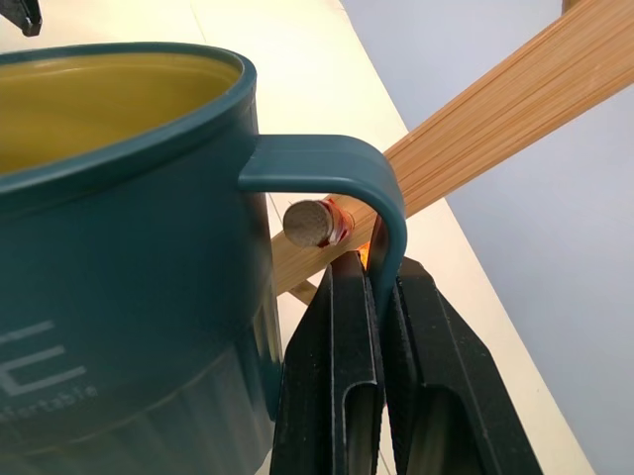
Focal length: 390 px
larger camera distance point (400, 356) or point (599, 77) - Point (599, 77)
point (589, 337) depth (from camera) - 0.47m
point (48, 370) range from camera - 0.06m
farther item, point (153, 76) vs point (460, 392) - Point (153, 76)
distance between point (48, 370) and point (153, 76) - 0.07m
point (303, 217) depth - 0.12m
